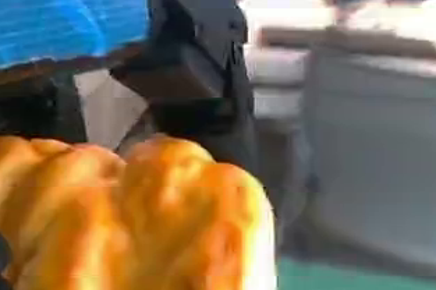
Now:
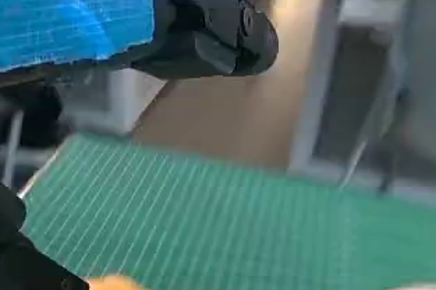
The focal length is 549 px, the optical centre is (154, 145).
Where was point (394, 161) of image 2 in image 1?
[310, 241]
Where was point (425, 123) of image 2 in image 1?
[333, 204]
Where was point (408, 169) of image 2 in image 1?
[324, 249]
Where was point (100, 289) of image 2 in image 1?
out of view
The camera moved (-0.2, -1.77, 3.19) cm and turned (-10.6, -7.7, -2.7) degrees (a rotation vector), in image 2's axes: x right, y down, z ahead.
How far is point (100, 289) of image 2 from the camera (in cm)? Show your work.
Match in image 1: out of view, so can't triangulate
Estimated depth ≈ 30.6 cm
